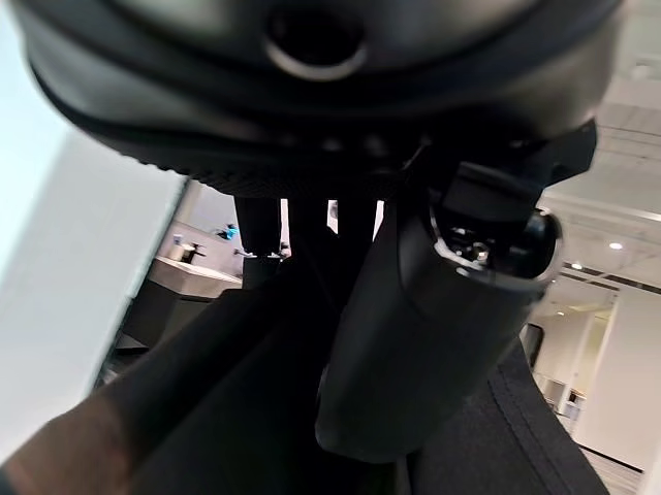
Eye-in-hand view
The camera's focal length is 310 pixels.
> I need to know which is nearer the camera, the surface at (166, 455) or the surface at (253, 275).
A) the surface at (166, 455) B) the surface at (253, 275)
A
> Report the depth value at the surface at (380, 308).
A) 0.125 m B) 0.065 m C) 0.243 m
B
> Find the depth of the surface at (407, 264).
A) 0.030 m B) 0.060 m
B
> Now find how far the surface at (395, 59) is from the surface at (380, 308).
A) 0.020 m B) 0.044 m C) 0.009 m
B
> From the surface at (407, 264), how far is the surface at (474, 262)?
0.012 m
